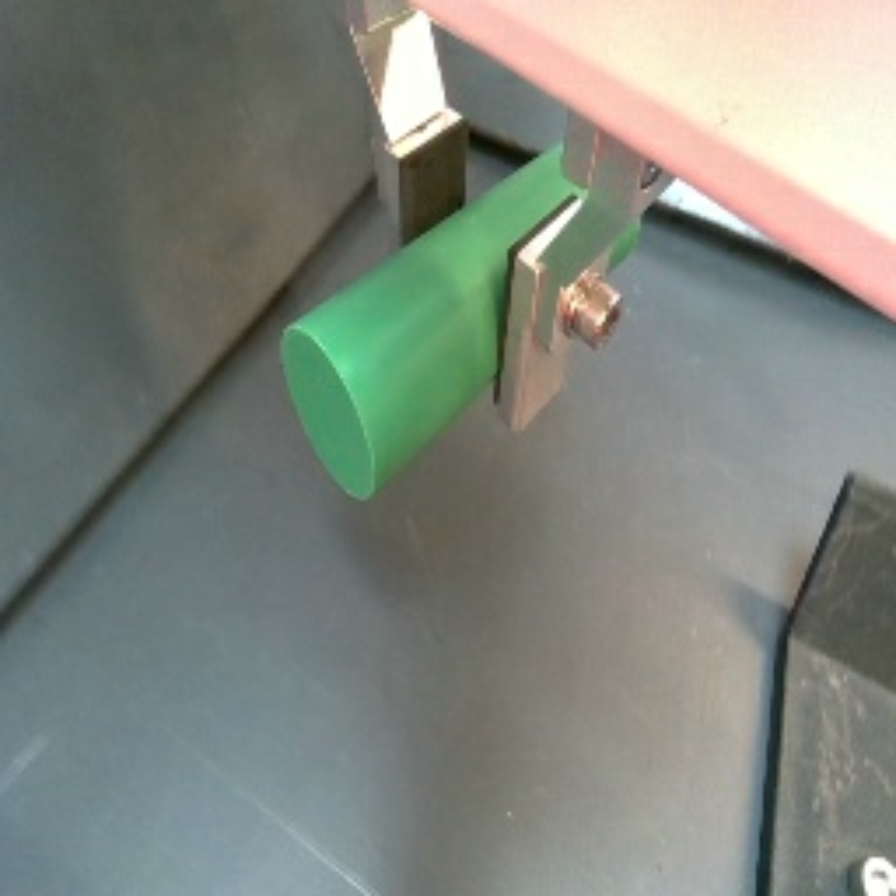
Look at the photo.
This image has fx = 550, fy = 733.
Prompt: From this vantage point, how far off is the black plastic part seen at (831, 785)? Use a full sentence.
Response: The distance between the lens and the black plastic part seen at (831, 785) is 144 millimeters.

